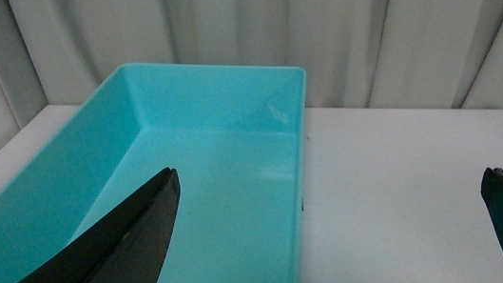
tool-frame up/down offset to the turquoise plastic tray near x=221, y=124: down 234 millimetres
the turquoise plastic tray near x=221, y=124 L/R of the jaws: left
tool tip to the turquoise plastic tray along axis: 357 millimetres
